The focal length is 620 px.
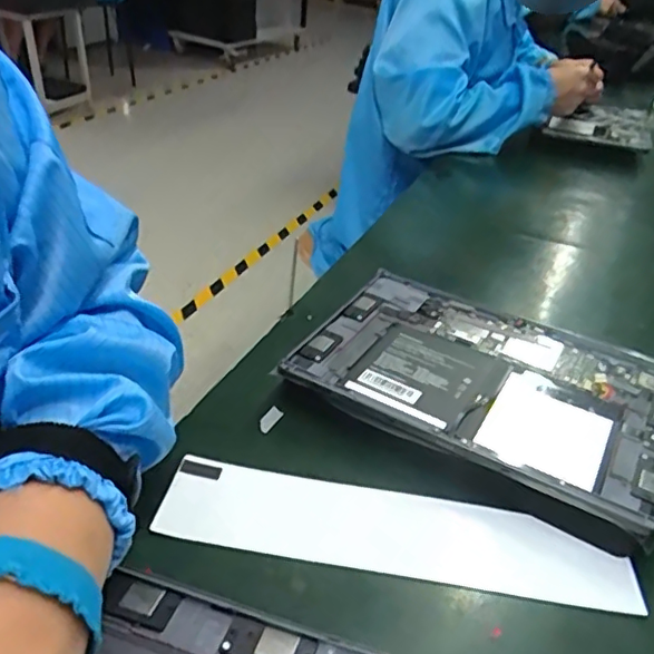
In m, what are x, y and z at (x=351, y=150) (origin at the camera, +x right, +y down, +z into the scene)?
(0.043, -0.305, 1.082)

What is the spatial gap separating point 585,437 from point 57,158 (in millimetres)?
367

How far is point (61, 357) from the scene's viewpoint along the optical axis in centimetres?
30.0

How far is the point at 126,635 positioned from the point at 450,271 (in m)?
0.514

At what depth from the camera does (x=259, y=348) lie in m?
0.513

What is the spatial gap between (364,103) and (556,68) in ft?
1.027

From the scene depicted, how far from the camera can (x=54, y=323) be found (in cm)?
32.0

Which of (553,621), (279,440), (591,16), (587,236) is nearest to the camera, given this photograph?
(553,621)

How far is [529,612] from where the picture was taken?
0.319 meters

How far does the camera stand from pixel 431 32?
2.902 feet

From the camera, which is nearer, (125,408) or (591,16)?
(125,408)

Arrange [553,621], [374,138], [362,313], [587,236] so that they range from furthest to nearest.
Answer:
[374,138], [587,236], [362,313], [553,621]

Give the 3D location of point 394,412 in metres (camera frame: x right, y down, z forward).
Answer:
(0.044, 0.056, 0.404)

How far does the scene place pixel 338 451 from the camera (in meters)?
0.408

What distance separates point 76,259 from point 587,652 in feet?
1.052

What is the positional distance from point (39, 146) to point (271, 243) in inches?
76.12

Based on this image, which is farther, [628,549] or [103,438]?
[628,549]

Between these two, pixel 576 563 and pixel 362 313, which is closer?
pixel 576 563

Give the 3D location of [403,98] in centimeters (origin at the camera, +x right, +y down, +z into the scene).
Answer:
(11.4, -33.6, 91.8)

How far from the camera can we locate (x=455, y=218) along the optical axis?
2.807ft

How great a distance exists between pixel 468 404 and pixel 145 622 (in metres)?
0.235

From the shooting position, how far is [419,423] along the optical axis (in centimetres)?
39.9

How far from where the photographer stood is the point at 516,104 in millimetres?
900
